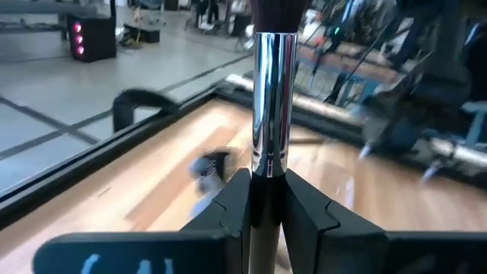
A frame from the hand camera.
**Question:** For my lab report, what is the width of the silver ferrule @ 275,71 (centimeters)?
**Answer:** ~1.2 cm.

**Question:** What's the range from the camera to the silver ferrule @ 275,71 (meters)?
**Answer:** ~0.071 m.

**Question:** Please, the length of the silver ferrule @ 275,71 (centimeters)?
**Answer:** ~4.5 cm.

